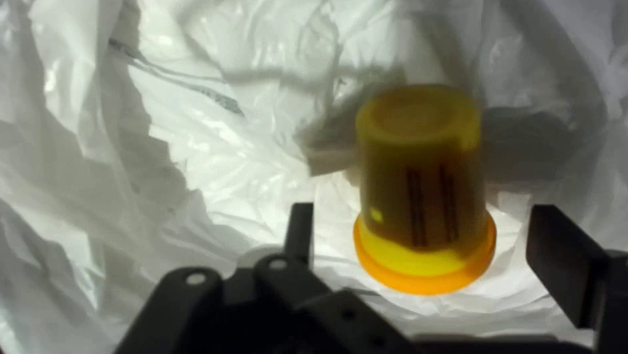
Q1. Tell me how far into the scene the white bag at (224, 183) sits, measured from the camera. I need it in centimeters. Format: JSON
A1. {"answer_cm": 21.2}

Q2. Tell me how far into the scene the yellow tub at (421, 183) sits, measured from the camera. I need it in centimeters. Format: JSON
A2. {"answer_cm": 14.8}

Q3. Tell me how far into the scene the spot at (289, 239) sits, measured from the camera. I need it in centimeters. Format: JSON
A3. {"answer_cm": 13.7}

Q4. Tell me how far into the scene the spot at (168, 224) sits, measured from the camera. I need it in centimeters. Format: JSON
A4. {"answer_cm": 21.7}

Q5. Tell me how far into the scene the spot at (328, 80) sits, measured from the camera. I need it in centimeters. Format: JSON
A5. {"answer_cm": 15.8}

Q6. Tell me how far into the scene the spot at (379, 29) sits, measured from the camera. I need it in centimeters. Format: JSON
A6. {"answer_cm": 14.2}

